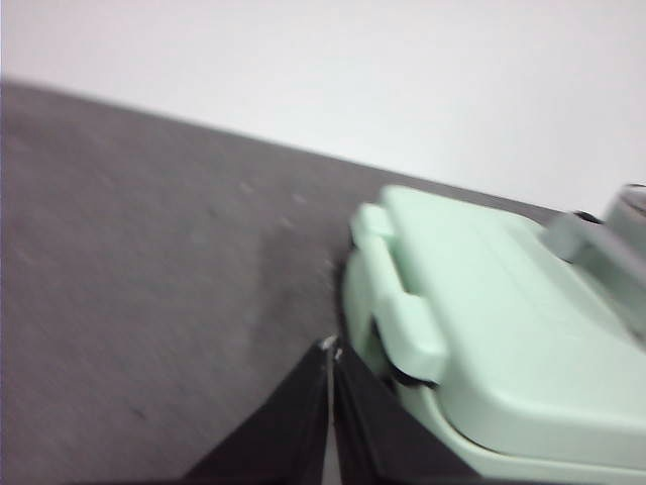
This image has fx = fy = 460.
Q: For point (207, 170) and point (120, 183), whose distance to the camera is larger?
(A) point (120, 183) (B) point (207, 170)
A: B
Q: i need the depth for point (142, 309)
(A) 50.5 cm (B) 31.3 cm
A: B
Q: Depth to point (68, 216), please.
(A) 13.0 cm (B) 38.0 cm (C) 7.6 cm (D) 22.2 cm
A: B
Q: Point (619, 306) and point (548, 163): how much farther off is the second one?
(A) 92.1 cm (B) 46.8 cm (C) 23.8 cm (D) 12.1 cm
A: B
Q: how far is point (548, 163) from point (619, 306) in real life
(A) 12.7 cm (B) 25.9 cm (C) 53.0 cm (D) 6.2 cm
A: C
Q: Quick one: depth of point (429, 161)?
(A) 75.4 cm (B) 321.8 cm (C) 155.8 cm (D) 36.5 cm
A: A
